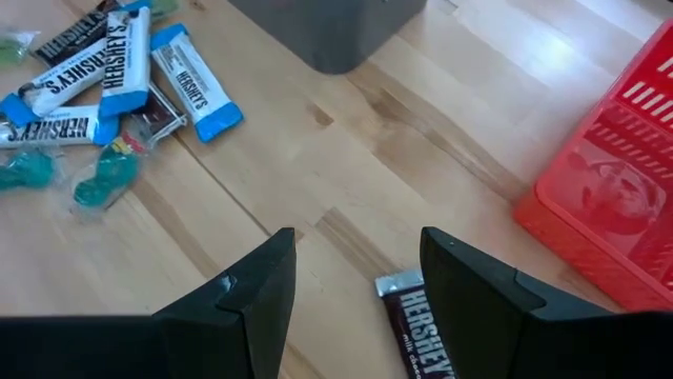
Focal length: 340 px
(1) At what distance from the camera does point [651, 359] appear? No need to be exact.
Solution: Seen from the camera, point [651, 359] lies at a depth of 4 cm.
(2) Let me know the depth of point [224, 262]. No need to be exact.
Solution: The distance between the lens and point [224, 262] is 21 cm.
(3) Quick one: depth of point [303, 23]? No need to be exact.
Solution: The range from the camera to point [303, 23] is 21 cm.
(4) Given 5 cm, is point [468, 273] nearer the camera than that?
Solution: no
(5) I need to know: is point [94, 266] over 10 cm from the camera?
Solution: yes
